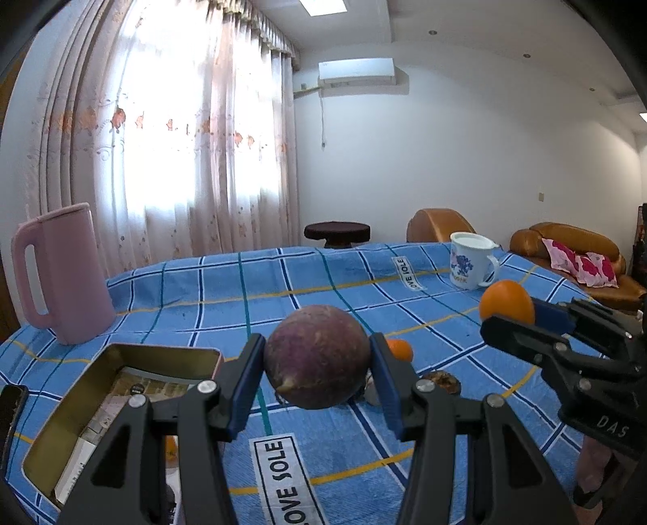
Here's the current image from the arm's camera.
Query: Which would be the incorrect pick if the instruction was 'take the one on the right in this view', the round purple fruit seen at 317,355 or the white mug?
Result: The round purple fruit.
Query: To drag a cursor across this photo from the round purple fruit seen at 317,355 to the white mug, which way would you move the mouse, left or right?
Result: Right.
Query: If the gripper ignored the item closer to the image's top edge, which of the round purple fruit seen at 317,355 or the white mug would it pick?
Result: The round purple fruit.
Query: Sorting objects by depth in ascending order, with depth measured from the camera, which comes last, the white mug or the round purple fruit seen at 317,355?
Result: The white mug.
